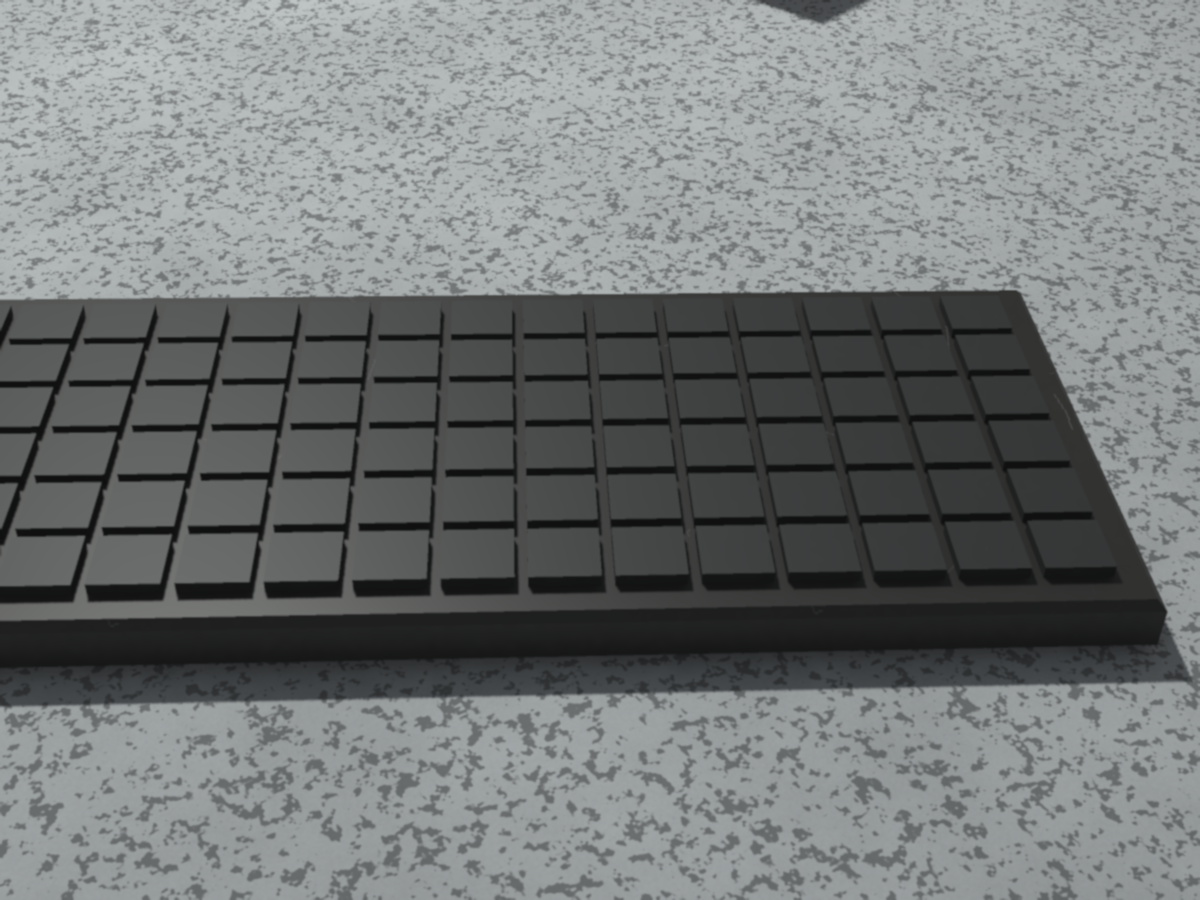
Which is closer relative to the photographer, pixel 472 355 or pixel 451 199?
pixel 472 355

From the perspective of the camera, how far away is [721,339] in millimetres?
433

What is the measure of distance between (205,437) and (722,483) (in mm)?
126

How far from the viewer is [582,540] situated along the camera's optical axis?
1.210 feet

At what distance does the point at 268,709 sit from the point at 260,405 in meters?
0.088

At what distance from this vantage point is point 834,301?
44.9 centimetres

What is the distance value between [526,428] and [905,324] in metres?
0.110

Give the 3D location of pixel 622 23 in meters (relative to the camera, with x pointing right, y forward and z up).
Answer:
(0.009, 0.634, 0.164)

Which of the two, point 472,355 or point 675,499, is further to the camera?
point 472,355

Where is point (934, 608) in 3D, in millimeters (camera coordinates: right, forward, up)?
(73, 359, -34)

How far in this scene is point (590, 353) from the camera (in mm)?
432

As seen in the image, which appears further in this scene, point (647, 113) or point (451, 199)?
point (647, 113)

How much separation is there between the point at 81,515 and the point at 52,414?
0.150 feet

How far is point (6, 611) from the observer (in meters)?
0.352

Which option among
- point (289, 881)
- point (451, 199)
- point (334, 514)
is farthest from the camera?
point (451, 199)

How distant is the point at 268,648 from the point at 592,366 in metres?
0.119

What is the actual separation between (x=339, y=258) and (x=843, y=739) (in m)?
0.229

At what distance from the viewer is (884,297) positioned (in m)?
0.451

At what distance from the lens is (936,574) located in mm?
364

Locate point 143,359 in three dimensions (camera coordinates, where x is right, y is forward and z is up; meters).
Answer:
(-0.118, 0.426, 0.023)

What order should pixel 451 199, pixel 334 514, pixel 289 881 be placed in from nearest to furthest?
1. pixel 289 881
2. pixel 334 514
3. pixel 451 199

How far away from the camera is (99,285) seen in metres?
0.480

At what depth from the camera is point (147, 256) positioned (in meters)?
0.493
